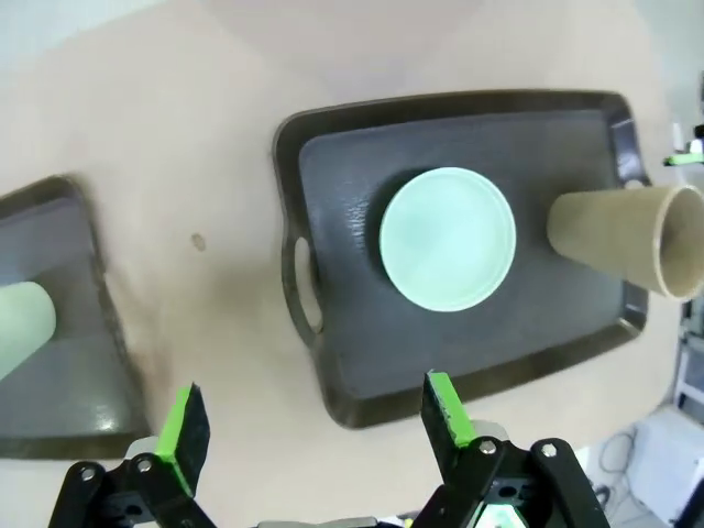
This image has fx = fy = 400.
**Question:** Estimate how far from the lens the mint green bowl @ (448, 238) is. Reply in plain English.
**Answer:** Depth: 0.309 metres.

**Question:** farther from camera: the taupe cup @ (622, 235) than the surface at (650, 69)? Return a boolean.
**Answer:** False

**Question:** Please give distance of the mint green bowl @ (448, 238) from the surface at (340, 466). Reply in plain English.
**Answer:** About 0.265 metres.

